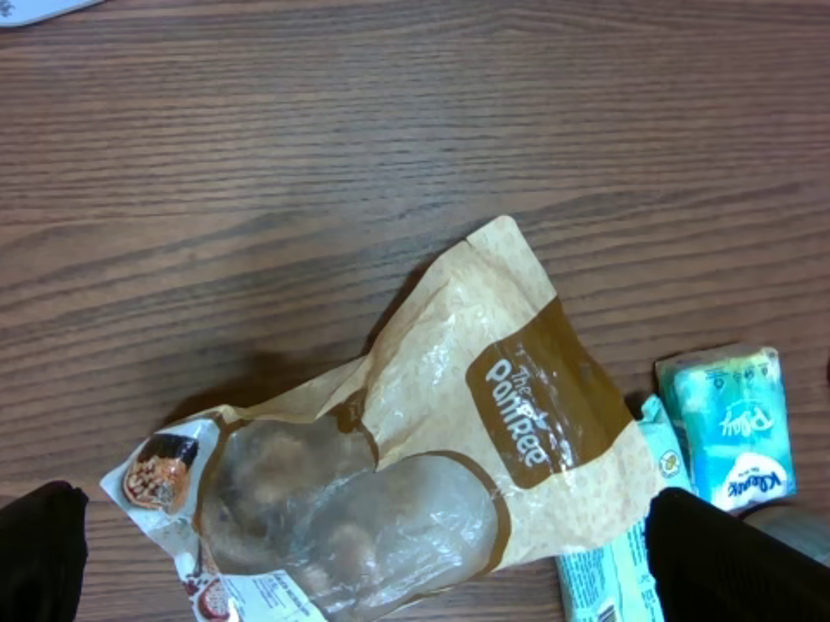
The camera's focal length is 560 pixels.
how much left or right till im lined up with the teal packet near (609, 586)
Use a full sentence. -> The left/right gap between the gripper fingers and the teal packet near (609, 586) measures 4.4 inches right.
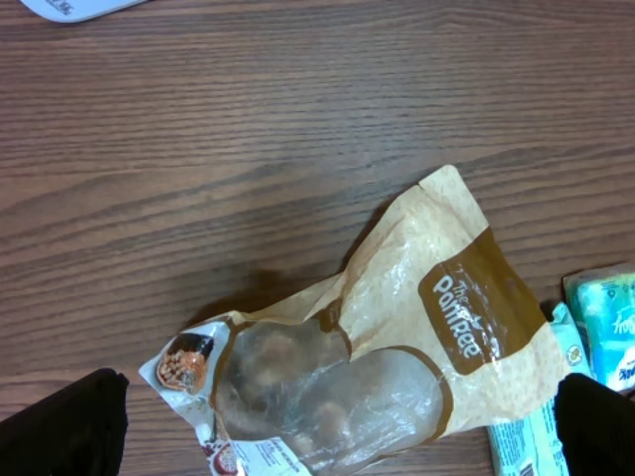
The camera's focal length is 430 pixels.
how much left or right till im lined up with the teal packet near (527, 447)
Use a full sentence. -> The left/right gap between the gripper fingers and the teal packet near (527, 447) measures 4.4 inches right.
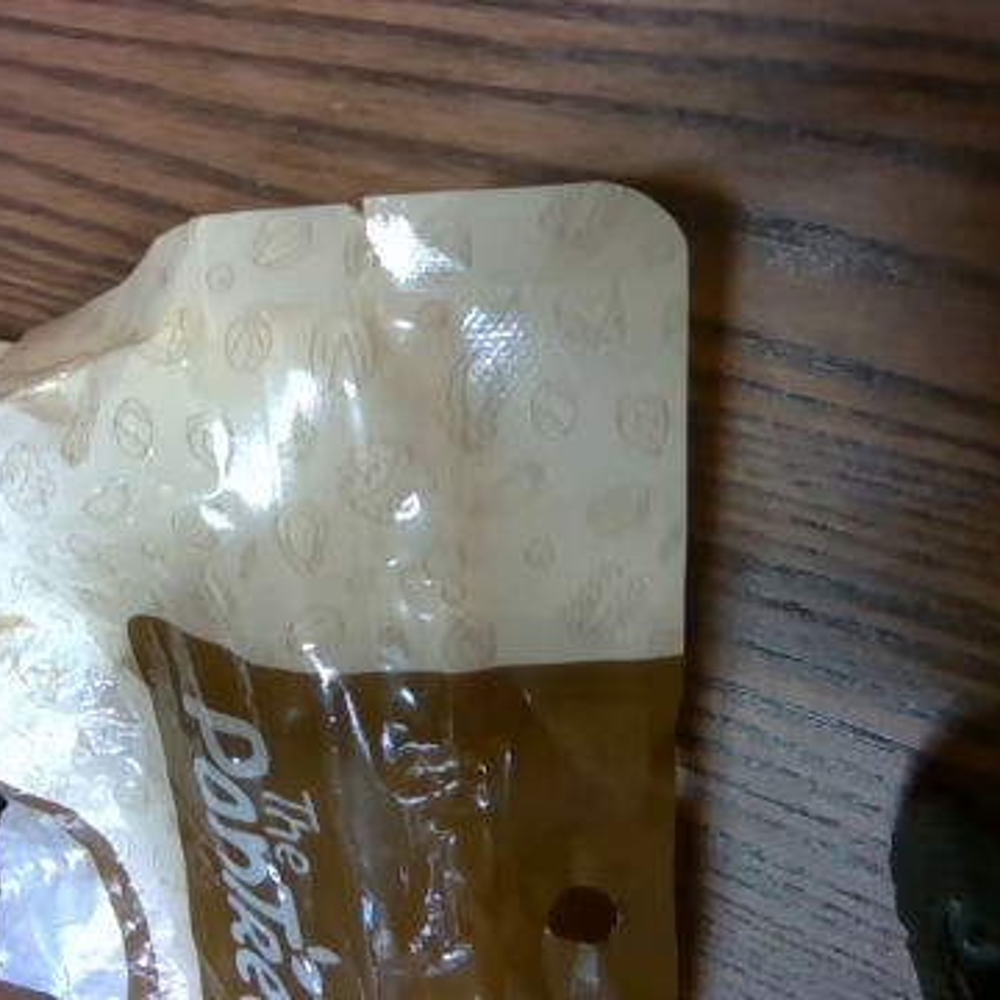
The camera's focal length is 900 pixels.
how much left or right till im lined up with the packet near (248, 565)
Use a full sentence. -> The left/right gap between the gripper fingers and the packet near (248, 565) measures 0.8 inches left.
